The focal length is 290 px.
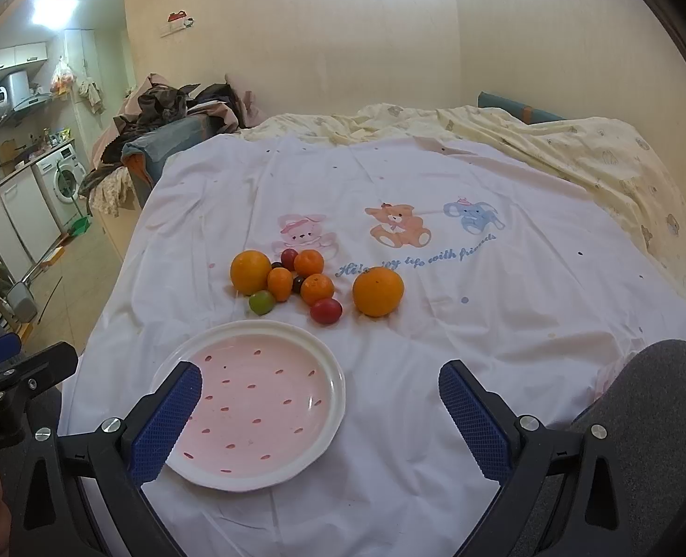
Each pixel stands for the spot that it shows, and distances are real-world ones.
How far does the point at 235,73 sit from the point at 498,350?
1.764 m

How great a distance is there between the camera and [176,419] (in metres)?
0.080

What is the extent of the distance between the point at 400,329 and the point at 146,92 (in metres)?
1.097

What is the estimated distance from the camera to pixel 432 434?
22.2 cm

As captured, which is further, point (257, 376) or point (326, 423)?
point (257, 376)

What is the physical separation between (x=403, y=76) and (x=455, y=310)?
5.644ft

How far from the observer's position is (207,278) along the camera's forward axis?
0.398 m

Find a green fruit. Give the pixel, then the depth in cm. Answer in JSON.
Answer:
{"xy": [261, 301], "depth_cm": 35.2}

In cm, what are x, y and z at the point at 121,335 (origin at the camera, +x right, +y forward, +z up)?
(-28.5, 28.6, -7.5)

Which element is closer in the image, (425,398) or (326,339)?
(425,398)

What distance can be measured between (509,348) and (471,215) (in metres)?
0.295

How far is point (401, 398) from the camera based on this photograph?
0.807 feet

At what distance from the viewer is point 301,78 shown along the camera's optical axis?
1.383 metres

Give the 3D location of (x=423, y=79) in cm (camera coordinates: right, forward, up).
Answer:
(53.3, 145.6, 125.6)

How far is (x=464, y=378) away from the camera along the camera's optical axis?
93 millimetres

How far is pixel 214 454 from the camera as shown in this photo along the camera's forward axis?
0.204m

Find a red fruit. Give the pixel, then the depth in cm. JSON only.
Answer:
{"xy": [326, 311], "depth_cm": 34.4}

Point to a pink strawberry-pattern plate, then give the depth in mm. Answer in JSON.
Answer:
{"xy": [333, 391], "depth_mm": 255}

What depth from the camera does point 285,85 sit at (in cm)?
138.2

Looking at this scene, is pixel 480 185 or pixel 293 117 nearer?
pixel 480 185
